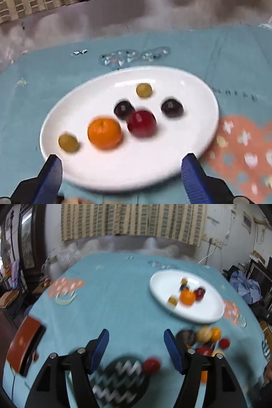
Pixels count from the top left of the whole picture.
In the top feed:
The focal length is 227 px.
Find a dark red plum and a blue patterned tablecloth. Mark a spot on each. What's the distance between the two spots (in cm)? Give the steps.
Dark red plum: at (142, 122), depth: about 29.6 cm
Blue patterned tablecloth: at (256, 73), depth: about 35.4 cm
Offset across the image: about 22.6 cm
Depth offset = 35.4 - 29.6 = 5.8 cm
Straight-line distance = sqrt(offset across the image^2 + depth offset^2) = sqrt(22.6^2 + 5.8^2) = 23.3 cm
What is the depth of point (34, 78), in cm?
56.7
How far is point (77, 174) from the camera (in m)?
0.269
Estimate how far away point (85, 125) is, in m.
0.360
